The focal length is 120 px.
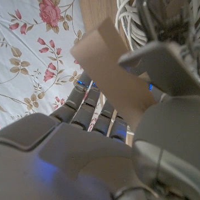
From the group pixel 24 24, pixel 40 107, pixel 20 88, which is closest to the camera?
pixel 24 24

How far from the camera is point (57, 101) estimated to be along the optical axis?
1.415ft

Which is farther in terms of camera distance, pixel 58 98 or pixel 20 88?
pixel 58 98

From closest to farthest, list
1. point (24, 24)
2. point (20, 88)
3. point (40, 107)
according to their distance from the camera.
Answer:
point (24, 24), point (20, 88), point (40, 107)

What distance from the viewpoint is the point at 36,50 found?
344 mm

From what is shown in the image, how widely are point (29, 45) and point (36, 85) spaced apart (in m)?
0.102

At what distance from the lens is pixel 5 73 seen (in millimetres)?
316

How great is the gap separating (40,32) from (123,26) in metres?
0.234

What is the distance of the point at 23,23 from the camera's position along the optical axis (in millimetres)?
308

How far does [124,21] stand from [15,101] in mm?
340

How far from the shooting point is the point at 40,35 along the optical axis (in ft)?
1.112

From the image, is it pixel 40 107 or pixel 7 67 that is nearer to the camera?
pixel 7 67

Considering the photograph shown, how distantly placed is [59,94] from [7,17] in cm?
22.2

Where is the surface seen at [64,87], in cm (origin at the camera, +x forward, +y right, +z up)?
(43.3, -12.4, 4.0)

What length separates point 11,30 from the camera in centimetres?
29.8

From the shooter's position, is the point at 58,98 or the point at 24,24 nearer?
the point at 24,24

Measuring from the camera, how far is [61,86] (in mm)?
425

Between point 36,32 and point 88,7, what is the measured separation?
150mm

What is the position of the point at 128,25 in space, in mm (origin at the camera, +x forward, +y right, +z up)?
(225, 51, 123)

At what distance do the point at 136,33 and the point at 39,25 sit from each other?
262mm

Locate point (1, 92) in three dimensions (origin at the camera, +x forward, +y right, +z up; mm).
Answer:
(323, -261, 18)

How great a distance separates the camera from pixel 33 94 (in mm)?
375

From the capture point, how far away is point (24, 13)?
0.303m
